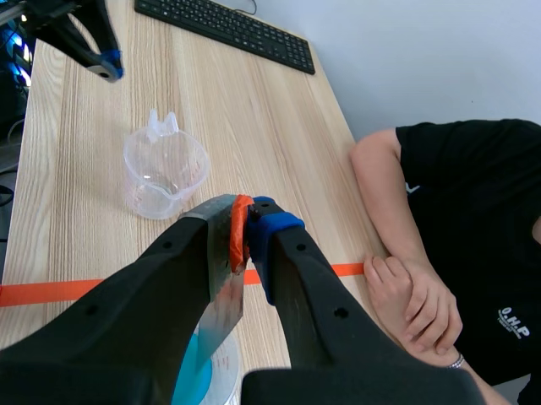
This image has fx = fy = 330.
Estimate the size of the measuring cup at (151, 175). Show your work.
Real size ≈ 10.7 cm
Edges: (127, 202), (189, 135)
Size in the image = √((189 − 127)² + (202 − 135)²) = 91 px
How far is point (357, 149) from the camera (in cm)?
67.1
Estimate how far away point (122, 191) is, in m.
0.41
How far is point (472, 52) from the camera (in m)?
0.73
